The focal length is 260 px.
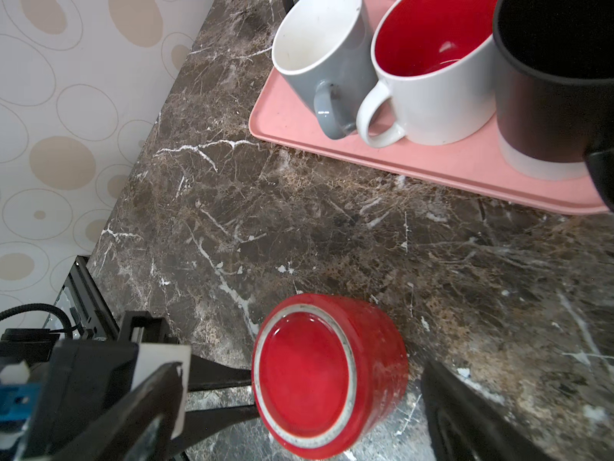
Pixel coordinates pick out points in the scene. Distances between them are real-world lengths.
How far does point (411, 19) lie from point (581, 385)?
0.830 feet

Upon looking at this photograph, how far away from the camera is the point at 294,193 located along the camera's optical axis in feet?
1.00

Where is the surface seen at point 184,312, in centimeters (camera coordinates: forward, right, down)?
(34.7, -16.7, 10.4)

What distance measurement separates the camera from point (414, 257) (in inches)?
8.54

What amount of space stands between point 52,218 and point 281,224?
1.875 feet

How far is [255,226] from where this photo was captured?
32.1cm

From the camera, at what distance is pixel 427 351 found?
0.638 ft

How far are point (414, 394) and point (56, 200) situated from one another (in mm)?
726

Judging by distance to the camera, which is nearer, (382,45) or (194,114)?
(382,45)

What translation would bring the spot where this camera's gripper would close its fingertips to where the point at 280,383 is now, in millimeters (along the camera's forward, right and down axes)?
(60, -13, 36)

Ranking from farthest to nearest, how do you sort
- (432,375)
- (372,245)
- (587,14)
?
(372,245) > (587,14) > (432,375)

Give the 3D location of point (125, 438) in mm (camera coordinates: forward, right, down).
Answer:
(66, -47, 51)

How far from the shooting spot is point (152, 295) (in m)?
0.40

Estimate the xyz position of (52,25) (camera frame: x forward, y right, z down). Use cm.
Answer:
(46.2, -47.2, -35.6)

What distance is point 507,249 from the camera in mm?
187

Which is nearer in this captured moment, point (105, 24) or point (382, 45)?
point (382, 45)

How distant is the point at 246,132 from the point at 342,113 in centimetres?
22.5

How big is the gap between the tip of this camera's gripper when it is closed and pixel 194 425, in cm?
10.5

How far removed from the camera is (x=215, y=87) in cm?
47.4

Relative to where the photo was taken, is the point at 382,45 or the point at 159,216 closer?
the point at 382,45

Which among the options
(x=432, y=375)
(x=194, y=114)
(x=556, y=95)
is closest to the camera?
(x=432, y=375)

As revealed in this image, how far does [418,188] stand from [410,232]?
0.126 ft

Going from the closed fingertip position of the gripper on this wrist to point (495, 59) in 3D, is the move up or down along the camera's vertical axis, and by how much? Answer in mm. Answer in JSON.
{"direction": "up", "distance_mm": 130}

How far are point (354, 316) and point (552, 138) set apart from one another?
139mm

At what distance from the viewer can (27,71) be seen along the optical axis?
1.495 feet

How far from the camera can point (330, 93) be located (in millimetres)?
195

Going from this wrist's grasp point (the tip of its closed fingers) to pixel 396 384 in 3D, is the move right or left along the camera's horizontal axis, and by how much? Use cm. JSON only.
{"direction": "right", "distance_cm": 6.3}
